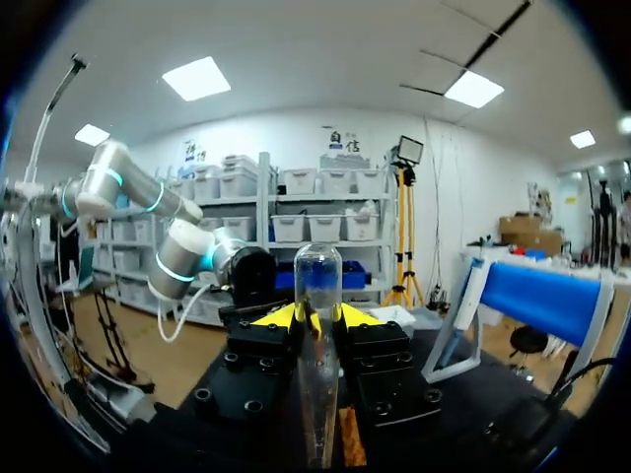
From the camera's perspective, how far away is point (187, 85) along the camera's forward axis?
1472 millimetres

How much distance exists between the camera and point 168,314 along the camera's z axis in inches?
78.76

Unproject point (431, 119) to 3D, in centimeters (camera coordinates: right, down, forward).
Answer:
(159.1, -157.6, 235.1)

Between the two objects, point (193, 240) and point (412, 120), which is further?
point (412, 120)

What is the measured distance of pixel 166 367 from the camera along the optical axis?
105.3cm

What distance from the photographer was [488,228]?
7.715 ft

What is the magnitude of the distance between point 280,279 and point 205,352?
1.008 metres

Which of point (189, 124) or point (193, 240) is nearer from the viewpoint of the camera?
point (193, 240)

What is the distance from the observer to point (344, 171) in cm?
183.7

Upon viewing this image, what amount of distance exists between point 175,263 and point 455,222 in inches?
114.73

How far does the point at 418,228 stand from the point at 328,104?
1909 mm

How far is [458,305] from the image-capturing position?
11.55 inches

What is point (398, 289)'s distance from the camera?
64.89 inches

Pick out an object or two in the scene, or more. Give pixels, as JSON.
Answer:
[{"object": "tube", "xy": [317, 297]}]

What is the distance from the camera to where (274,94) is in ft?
6.619

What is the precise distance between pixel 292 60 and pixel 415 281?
8.125 feet

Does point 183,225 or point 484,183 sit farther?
point 484,183

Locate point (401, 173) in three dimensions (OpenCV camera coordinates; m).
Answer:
(0.709, -0.487, 1.656)
